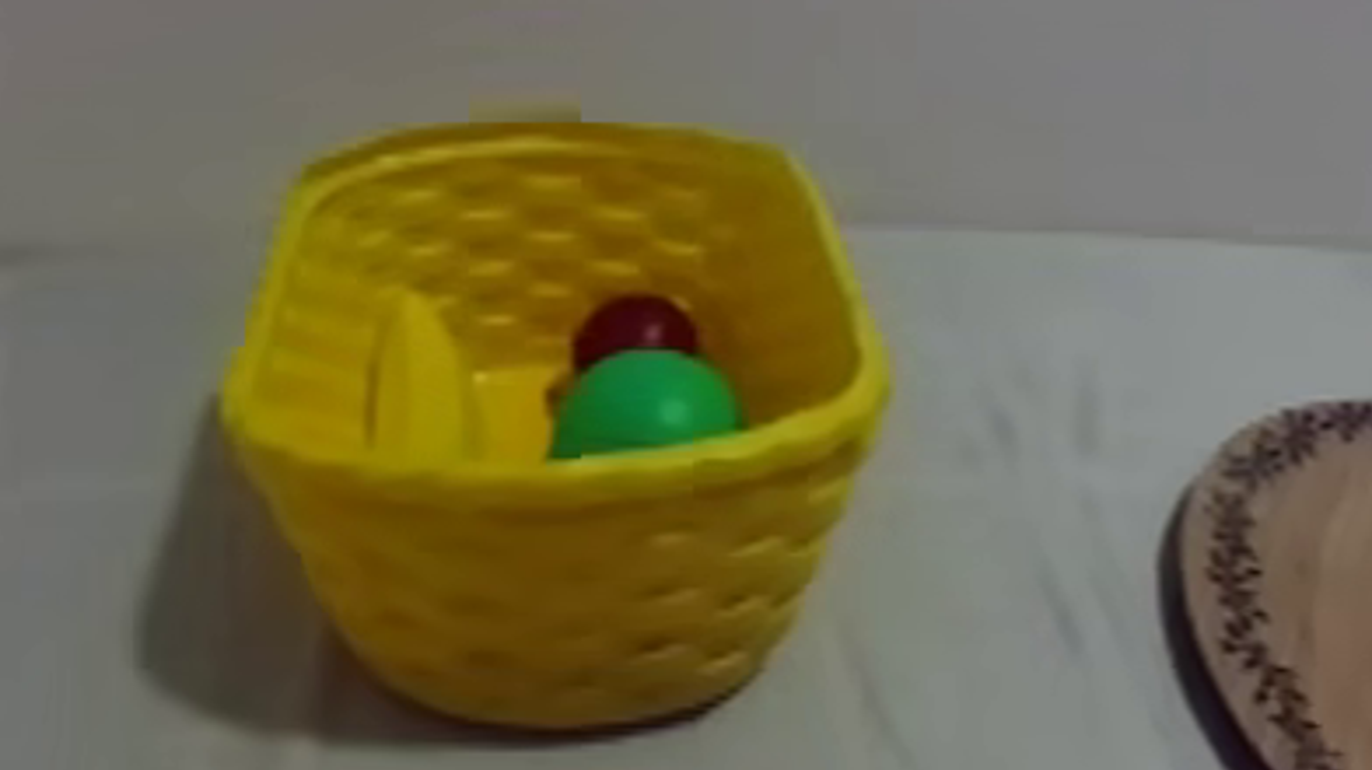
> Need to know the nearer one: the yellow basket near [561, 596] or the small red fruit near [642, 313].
the yellow basket
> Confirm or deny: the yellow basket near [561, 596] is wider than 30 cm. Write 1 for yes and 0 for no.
0
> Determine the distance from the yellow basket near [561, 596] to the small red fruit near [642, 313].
about 0.190 m
